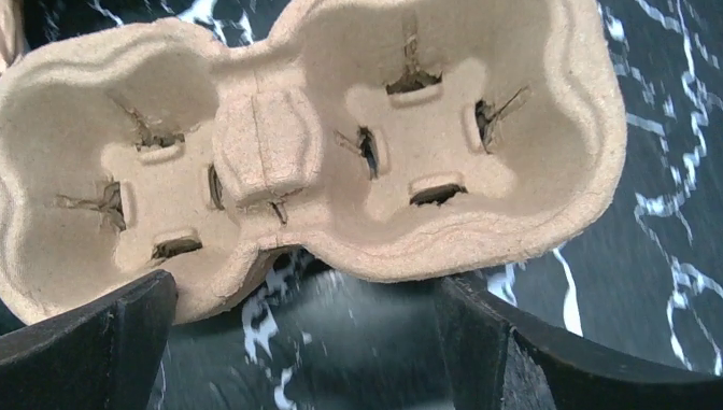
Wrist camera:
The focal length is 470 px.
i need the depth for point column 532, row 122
13.4 centimetres.

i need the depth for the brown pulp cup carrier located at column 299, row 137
12.8 centimetres.

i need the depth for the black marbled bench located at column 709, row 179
20.4 centimetres.

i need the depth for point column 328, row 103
14.2 centimetres.

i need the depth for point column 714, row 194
20.2 centimetres.

